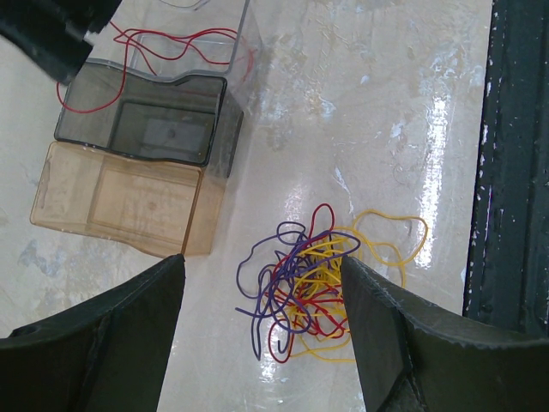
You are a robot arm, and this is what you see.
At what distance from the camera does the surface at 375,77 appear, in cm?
32.5
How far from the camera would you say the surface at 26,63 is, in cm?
41.5
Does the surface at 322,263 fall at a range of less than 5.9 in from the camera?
No.
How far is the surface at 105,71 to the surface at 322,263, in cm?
27.6
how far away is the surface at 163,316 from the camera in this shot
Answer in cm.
12.0
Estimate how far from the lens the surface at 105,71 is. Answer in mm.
322
